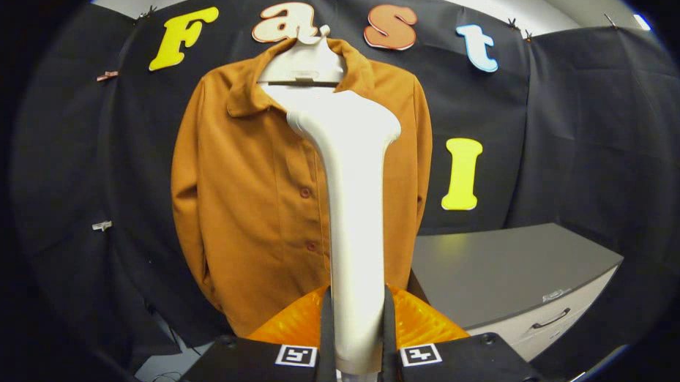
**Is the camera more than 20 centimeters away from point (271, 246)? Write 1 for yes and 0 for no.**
1

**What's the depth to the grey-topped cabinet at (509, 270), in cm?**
33.1 centimeters

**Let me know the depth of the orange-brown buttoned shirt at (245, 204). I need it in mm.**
355 millimeters

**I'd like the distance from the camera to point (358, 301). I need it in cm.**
10.9 centimeters

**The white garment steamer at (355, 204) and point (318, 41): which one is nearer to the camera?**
the white garment steamer at (355, 204)

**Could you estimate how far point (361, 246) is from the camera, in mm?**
117 millimeters

